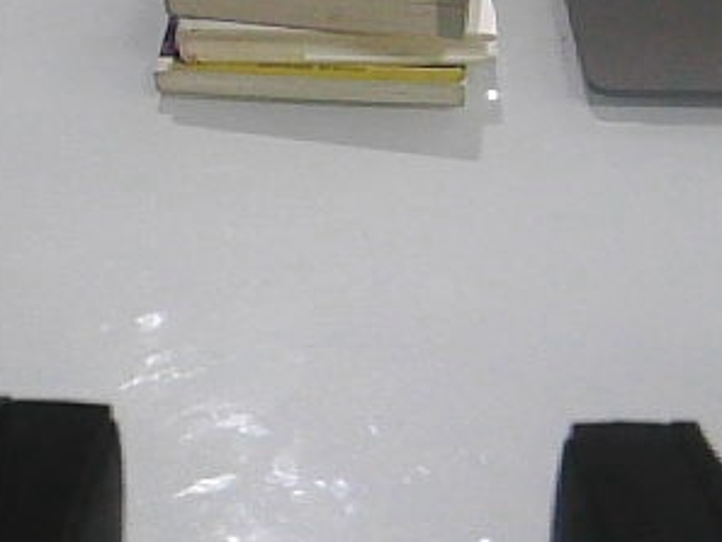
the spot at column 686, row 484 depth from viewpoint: 10.1 centimetres
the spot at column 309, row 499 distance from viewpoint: 42.7 centimetres
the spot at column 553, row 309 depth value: 49.3 centimetres
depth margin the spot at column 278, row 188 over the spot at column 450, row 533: 12.4 centimetres
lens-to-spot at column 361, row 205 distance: 53.6 centimetres
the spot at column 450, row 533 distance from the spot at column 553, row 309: 11.6 centimetres
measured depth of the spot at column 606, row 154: 56.5 centimetres
